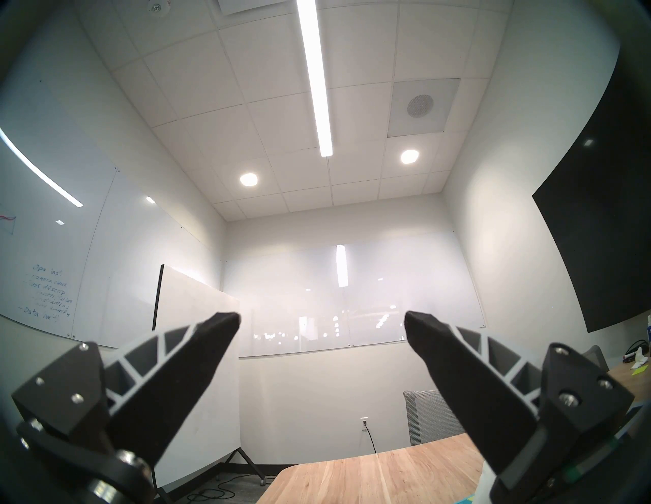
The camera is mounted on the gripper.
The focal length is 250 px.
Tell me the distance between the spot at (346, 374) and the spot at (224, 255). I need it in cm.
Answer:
213.8cm
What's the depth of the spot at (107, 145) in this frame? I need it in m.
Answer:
Depth: 1.496m.
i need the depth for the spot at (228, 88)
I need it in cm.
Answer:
Maybe 180.8cm.
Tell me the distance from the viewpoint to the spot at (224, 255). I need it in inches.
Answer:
I'd say 129.0in.
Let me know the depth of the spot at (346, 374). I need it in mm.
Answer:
Roughly 2515mm.
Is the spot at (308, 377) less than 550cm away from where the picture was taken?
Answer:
yes
